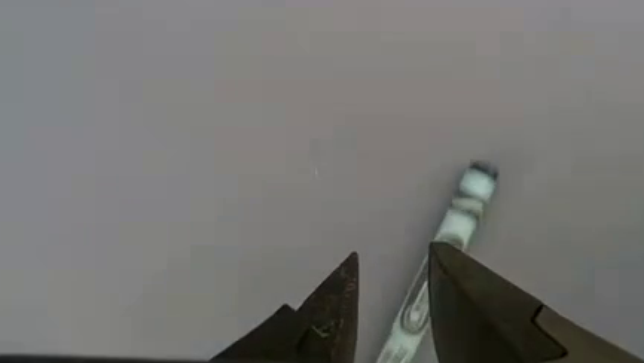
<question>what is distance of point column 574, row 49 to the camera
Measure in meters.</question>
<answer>0.136</answer>
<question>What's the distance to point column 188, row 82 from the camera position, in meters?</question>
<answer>0.149</answer>
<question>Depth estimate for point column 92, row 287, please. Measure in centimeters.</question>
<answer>14.8</answer>
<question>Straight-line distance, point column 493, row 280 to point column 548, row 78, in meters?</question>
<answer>0.078</answer>
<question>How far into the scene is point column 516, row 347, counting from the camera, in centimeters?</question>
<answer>6.1</answer>
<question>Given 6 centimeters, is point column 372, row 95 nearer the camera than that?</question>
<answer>no</answer>
